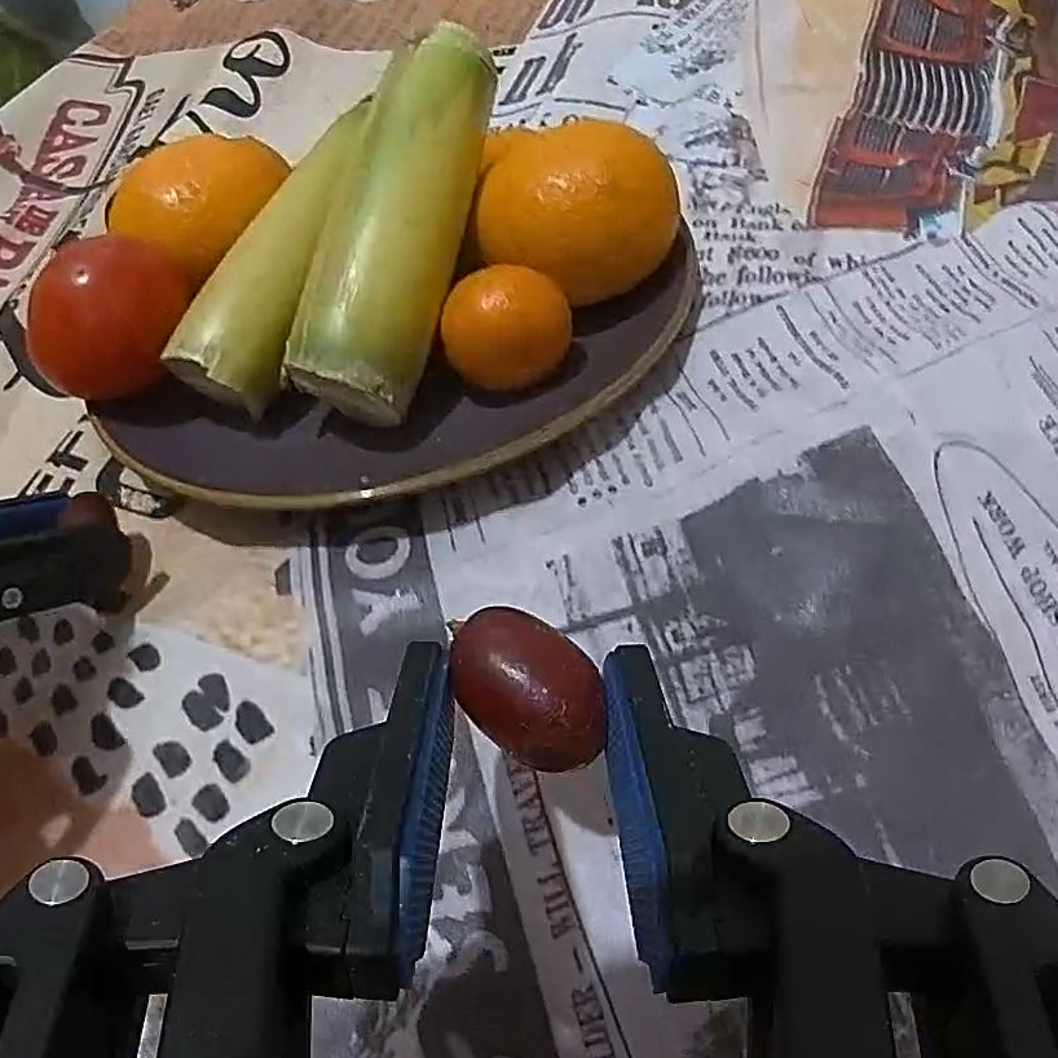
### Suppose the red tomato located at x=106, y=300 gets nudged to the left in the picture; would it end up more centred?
no

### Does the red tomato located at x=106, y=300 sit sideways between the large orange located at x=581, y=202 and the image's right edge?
no

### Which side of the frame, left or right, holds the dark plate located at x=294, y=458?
left

